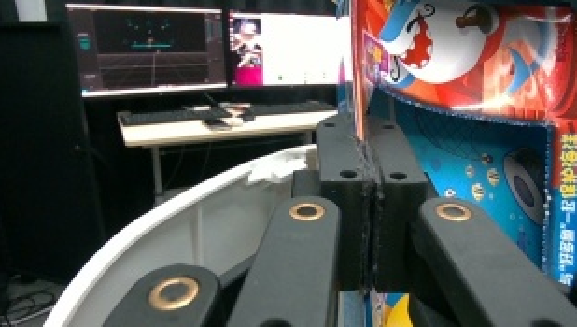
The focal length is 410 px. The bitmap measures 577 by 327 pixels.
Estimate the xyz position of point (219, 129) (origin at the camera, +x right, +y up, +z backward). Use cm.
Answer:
(-26.2, 13.0, -159.6)

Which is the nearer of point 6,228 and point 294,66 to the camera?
point 6,228

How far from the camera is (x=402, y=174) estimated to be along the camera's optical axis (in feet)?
0.283

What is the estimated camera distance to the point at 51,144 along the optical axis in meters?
1.497

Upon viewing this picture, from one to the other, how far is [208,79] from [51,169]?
737mm

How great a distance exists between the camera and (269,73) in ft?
6.716

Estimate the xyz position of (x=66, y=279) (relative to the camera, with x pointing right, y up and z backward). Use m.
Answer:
(-0.888, -0.466, -1.712)

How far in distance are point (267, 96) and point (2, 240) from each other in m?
1.291

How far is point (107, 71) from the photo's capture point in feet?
5.575

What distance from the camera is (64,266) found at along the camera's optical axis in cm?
169.0

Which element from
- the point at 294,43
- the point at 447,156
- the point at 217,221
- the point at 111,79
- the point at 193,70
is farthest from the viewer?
the point at 294,43

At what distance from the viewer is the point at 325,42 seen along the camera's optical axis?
84.17 inches

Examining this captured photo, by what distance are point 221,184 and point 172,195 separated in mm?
1906

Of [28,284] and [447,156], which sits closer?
[447,156]

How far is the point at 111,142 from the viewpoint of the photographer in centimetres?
180.9

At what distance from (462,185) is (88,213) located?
5.250 feet

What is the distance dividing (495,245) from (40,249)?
1962 mm

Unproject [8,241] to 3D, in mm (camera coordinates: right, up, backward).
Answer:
(-1141, -322, -1766)

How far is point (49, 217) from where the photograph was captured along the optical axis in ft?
5.331

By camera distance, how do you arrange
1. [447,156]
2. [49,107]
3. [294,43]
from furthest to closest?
[294,43] → [49,107] → [447,156]

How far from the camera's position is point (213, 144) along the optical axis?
2178 mm

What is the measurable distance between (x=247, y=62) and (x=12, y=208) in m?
1.143

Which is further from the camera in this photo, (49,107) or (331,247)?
(49,107)
